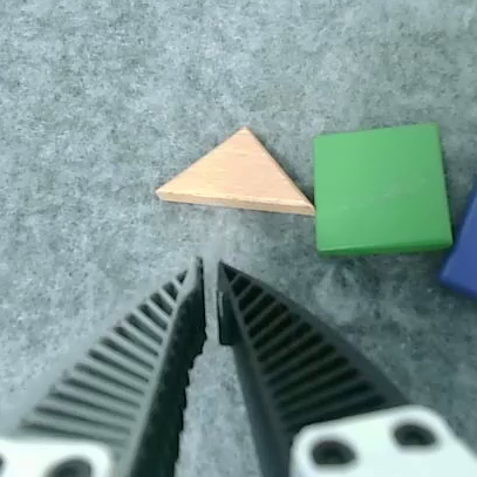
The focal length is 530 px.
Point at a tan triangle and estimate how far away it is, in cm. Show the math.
Position in the image: (236, 176)
Opposite edges: (234, 207), (242, 128)
Size in the image = sqrt((242 - 234)^2 + (207 - 128)^2) = 79 px
Physical size: about 2.7 cm
Distance = focal length * physical size / size in the image = 530 * 2.7 / 79 = 18.1 cm
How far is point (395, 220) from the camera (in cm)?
15.0
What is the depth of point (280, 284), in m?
0.165
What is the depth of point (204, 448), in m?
0.162
